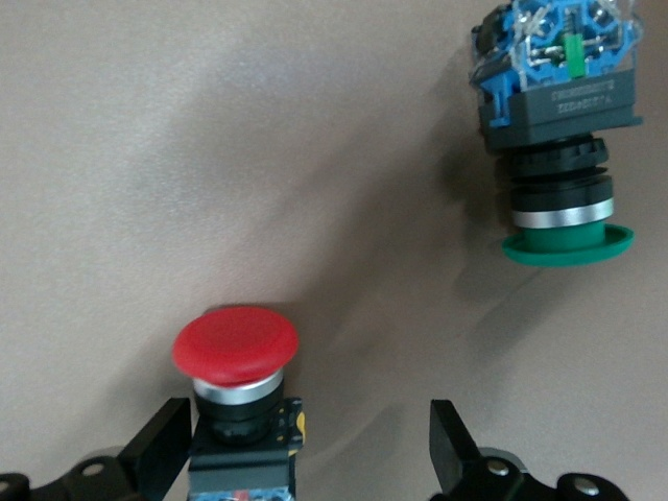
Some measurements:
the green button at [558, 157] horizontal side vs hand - right
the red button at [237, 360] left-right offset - 0.02 m left
